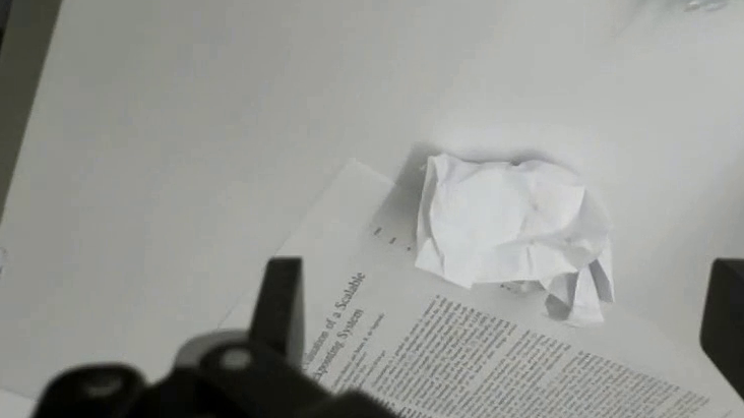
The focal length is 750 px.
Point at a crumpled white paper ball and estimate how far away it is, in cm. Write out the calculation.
Position in the image: (512, 223)
Edges: (422, 194), (610, 257)
Size in pixels = sqrt((610 - 422)**2 + (257 - 194)**2) = 198 px
True size ~ 9.9 cm
Depth = focal length * true size / size in pixels = 750 * 9.9 / 198 = 37.5 cm
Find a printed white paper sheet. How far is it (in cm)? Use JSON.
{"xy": [548, 381], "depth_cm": 42.6}
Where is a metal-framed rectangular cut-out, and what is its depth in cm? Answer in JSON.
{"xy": [32, 24], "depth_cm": 31.1}
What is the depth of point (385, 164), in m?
0.34
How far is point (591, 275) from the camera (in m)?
0.38
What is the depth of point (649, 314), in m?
0.39
